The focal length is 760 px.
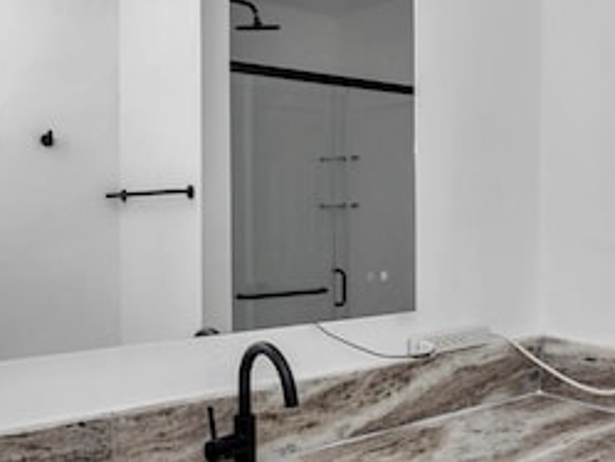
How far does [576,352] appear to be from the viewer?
1891 mm

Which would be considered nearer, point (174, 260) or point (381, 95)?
point (174, 260)

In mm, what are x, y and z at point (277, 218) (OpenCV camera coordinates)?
(-57, -26, 1574)

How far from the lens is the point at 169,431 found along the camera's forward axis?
1370 millimetres

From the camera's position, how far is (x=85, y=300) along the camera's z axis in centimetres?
133

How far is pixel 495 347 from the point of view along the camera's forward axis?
1870 mm

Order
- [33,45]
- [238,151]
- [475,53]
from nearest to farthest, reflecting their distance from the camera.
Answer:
[33,45] < [238,151] < [475,53]

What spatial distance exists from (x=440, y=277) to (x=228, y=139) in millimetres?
629

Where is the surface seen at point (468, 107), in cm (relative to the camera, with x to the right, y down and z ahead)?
(40, -30, 185)

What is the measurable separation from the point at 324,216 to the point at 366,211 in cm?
11

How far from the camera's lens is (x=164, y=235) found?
1418 mm

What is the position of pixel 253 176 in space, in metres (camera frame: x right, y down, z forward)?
(-0.10, -0.11, 1.54)

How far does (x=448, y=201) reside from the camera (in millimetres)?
1815

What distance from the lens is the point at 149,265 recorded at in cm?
140

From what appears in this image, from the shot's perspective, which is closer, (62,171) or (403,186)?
(62,171)

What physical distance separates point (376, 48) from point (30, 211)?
0.83m

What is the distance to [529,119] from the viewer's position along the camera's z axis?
6.48ft

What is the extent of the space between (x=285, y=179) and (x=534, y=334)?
0.85 metres

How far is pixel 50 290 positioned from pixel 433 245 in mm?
883

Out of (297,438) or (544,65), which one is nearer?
(297,438)

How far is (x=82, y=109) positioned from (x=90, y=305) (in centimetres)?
33

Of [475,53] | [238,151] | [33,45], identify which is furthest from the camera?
[475,53]

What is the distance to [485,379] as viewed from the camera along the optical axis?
185 cm
